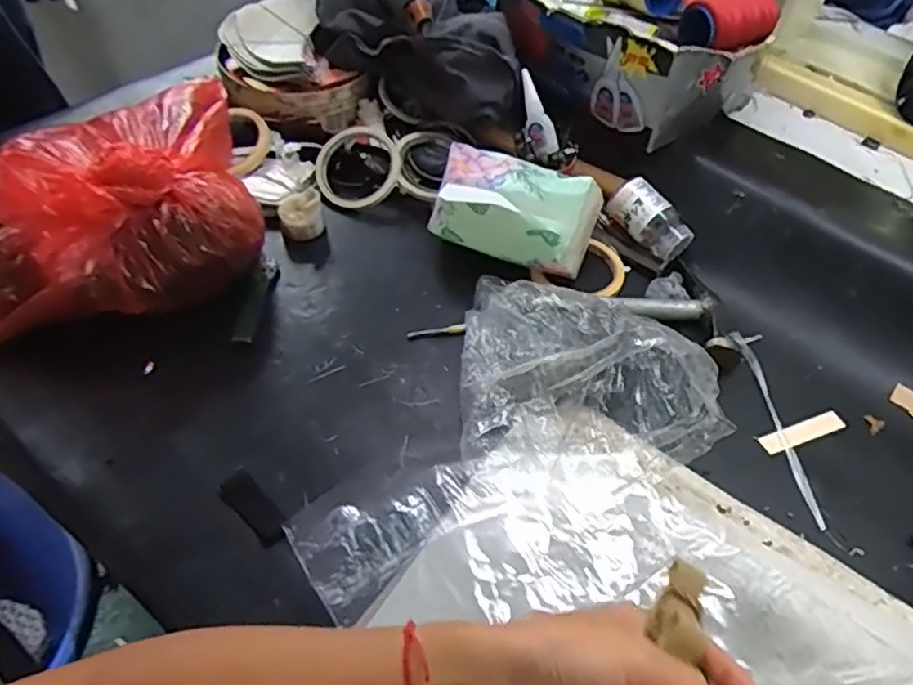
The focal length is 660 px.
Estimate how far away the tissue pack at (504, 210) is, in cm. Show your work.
Endpoints: (439, 189), (592, 231)
Actual span ≈ 15.4 cm
Span in the image = √((592 − 439)² + (231 − 189)²) = 159 px
Distance = focal length × actual span / span in the image = 660 × 15.4 / 159 = 63.9 cm
